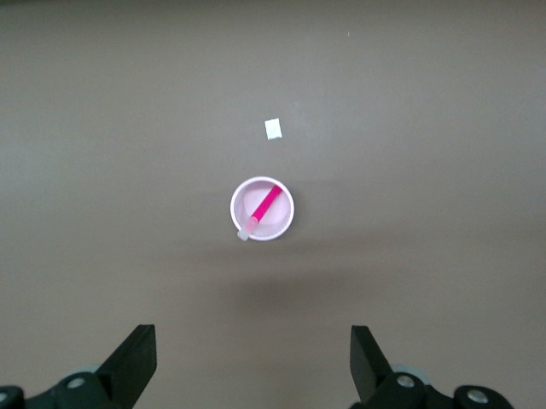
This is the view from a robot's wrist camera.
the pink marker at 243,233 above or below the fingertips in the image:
above
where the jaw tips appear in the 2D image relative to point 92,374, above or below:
above
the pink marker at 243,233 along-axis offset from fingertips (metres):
0.337
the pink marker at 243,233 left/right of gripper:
left
